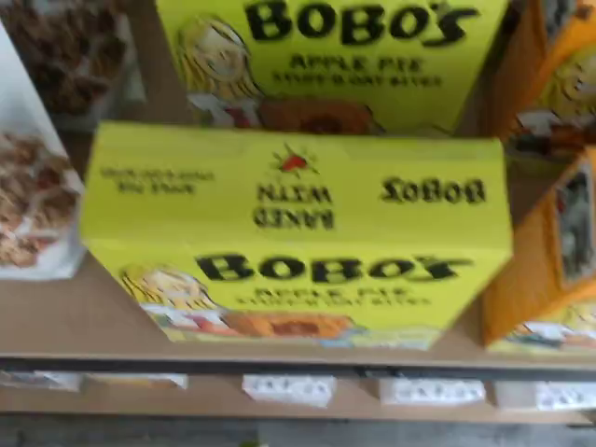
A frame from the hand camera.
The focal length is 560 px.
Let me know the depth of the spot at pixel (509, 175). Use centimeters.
approx. 37.0 cm
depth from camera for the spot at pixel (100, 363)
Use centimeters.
approx. 35.5 cm
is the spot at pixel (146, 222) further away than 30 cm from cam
no
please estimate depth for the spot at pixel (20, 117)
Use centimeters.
approx. 25.3 cm
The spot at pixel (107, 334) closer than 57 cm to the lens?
yes
